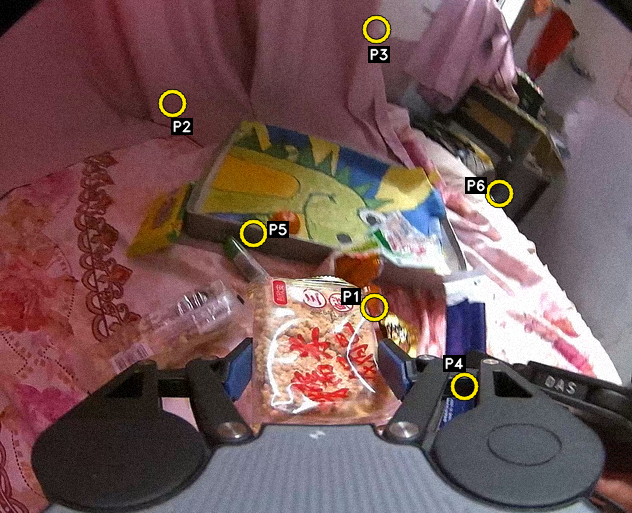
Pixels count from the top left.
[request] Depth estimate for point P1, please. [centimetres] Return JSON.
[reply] {"result_cm": 27.9}
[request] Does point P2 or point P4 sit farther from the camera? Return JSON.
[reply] {"result": "point P2"}
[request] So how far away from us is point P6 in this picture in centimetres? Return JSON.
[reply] {"result_cm": 169.7}
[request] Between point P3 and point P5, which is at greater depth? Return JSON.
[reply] {"result": "point P3"}
